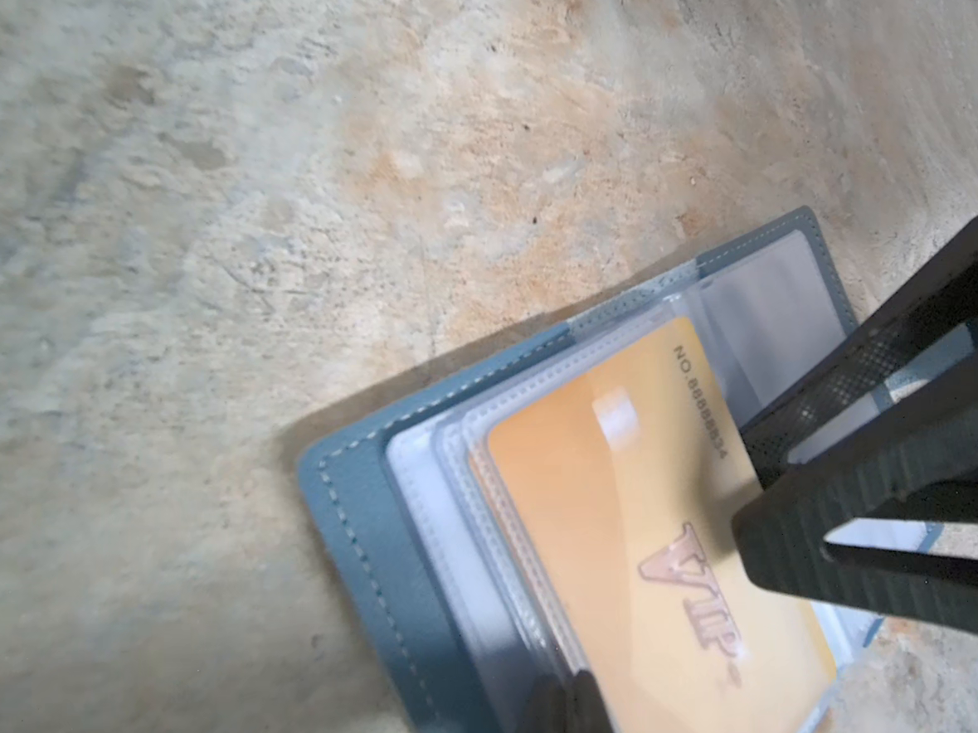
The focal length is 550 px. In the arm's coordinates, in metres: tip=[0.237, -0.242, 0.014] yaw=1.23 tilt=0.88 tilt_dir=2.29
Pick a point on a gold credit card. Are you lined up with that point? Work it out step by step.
Gold credit card: pixel (612, 526)
Going straight down, the gripper lands at: (524, 691)
Error right in the image: about 0.010 m
Error up in the image: about 0.027 m
Image right, in the arm's axes = (cos(yaw), sin(yaw)) = (cos(1.23), sin(1.23)) = (0.334, 0.942)
Image up, in the arm's axes = (-sin(yaw), cos(yaw)) = (-0.942, 0.334)
Move = error right * image right + error up * image up = 0.010 * (0.334, 0.942) + 0.027 * (-0.942, 0.334) = (-0.022, 0.018) m
Goal = tip + move = (0.237, -0.242) + (-0.022, 0.018) = (0.215, -0.224) m
Length of the move = sqrt((-0.022)^2 + 0.018^2) = 0.028 m
Lined up (within 0.02 m)? 0.028 >= 0.02, so no
